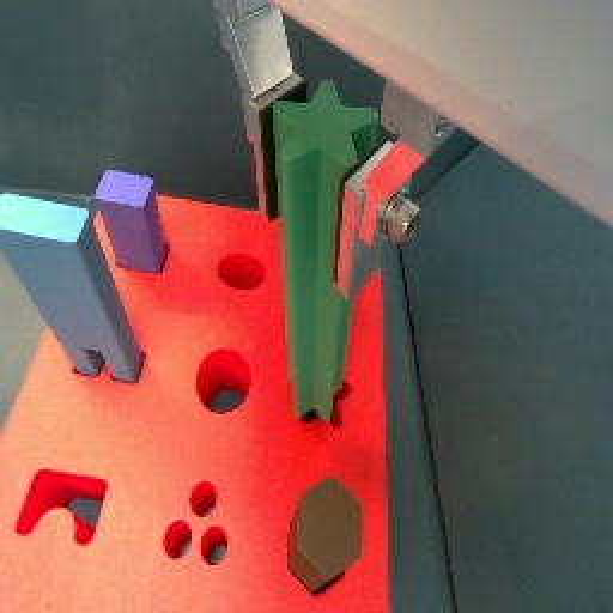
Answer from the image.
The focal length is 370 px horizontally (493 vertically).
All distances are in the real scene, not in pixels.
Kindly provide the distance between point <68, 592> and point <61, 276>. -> Point <68, 592> and point <61, 276> are 5 in apart.
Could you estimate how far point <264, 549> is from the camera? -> Measured from the camera, point <264, 549> is 8 in away.
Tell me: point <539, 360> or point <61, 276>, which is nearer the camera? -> Of the two, point <539, 360> and point <61, 276>, the one nearest the camera is point <61, 276>.
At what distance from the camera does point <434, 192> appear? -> The distance from the camera to point <434, 192> is 14 in.
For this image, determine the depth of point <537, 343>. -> Seen from the camera, point <537, 343> lies at a depth of 10 in.
